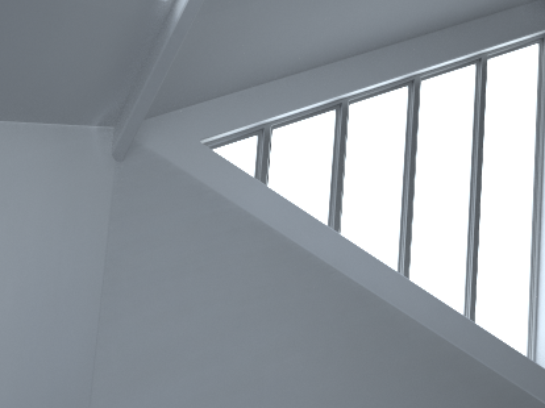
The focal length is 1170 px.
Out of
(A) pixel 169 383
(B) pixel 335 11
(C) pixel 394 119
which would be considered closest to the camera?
(A) pixel 169 383

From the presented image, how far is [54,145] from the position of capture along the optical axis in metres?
13.8

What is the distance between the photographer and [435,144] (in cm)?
1877

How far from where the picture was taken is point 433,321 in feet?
56.9

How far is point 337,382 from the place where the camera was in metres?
16.3

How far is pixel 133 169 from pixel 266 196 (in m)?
2.01

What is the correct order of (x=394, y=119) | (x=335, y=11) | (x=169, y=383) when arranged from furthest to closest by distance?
(x=394, y=119)
(x=335, y=11)
(x=169, y=383)

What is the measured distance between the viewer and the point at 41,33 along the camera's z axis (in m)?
12.2

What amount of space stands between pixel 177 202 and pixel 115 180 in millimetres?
911

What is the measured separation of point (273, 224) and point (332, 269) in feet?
3.64

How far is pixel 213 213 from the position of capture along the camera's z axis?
15.9 m

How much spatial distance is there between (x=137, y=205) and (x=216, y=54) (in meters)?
2.23

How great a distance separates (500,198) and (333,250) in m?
3.83

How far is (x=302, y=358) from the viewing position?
1613 centimetres

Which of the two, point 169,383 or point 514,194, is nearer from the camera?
point 169,383

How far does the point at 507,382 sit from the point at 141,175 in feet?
21.5

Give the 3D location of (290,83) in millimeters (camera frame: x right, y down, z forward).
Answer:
(244, -1708, 16912)

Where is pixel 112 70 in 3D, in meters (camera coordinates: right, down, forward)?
(-1.92, -1.60, 14.08)

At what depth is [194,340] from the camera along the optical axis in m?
15.4

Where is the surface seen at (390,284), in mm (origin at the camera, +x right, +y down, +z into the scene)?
(1710, 1185, 17093)

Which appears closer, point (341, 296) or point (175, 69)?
point (175, 69)

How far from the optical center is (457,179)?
18849mm

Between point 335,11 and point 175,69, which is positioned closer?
point 175,69
